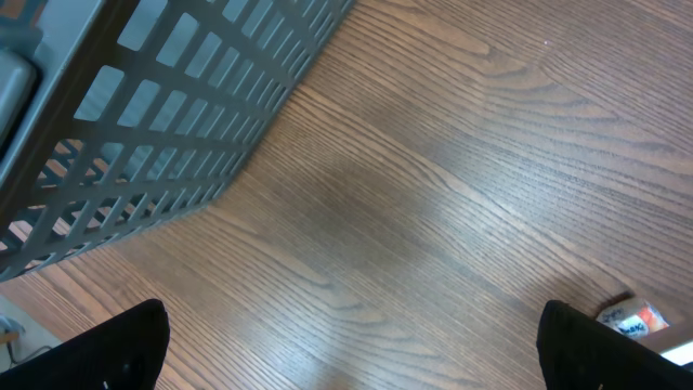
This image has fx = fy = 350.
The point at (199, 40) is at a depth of 17.9 centimetres.
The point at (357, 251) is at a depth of 36.6 centimetres.
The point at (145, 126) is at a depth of 18.4 centimetres.
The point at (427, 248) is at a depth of 35.4 centimetres.
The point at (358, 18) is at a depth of 35.7 centimetres.
